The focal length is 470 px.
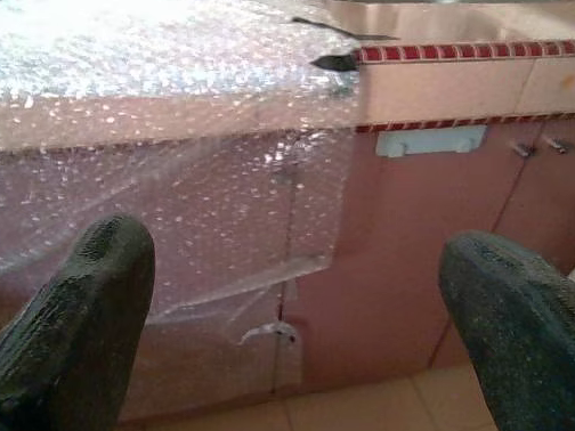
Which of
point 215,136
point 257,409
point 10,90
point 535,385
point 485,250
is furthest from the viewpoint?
point 257,409

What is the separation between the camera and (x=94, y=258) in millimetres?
79

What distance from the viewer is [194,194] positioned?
1.458 ft

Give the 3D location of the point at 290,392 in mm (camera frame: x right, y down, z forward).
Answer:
(5, 340, 882)

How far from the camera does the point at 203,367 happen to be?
72.3 centimetres

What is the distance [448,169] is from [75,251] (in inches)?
22.80

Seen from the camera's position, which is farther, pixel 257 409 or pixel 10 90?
pixel 257 409

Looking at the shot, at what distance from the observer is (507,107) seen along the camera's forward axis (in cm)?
51.1

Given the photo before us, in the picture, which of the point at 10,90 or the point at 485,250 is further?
the point at 10,90

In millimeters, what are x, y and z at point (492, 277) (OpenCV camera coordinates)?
(36, 11, 82)

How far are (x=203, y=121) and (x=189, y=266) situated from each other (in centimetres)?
17.7

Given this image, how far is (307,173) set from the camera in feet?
1.520

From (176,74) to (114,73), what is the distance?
46mm

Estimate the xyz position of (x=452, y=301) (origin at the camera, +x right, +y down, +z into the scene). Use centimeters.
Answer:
(3.4, 1.8, 9.7)

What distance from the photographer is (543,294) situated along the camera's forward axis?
7.2 centimetres

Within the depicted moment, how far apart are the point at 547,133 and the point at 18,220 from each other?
0.626 meters

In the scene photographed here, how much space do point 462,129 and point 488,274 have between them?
1.721 feet

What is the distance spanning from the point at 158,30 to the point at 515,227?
60.0 cm

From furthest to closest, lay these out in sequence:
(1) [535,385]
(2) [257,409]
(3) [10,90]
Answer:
(2) [257,409] → (3) [10,90] → (1) [535,385]

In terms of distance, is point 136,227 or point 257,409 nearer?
point 136,227

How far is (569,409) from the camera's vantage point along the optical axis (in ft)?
0.208

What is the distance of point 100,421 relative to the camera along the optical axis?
0.228 ft

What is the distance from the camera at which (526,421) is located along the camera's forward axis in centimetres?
7.2
